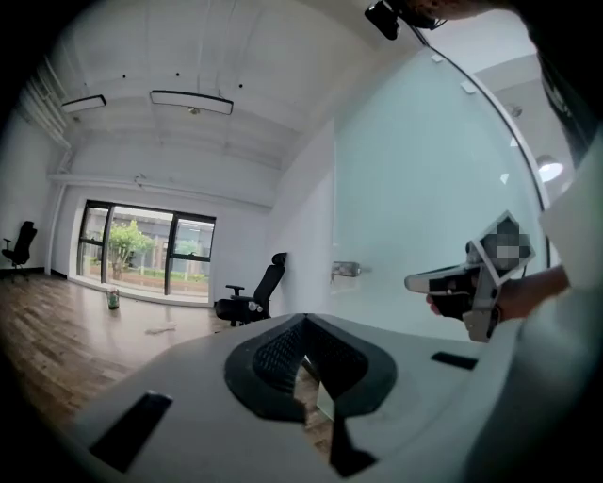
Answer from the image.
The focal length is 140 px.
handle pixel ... column 345, row 272
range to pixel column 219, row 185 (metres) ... 2.55
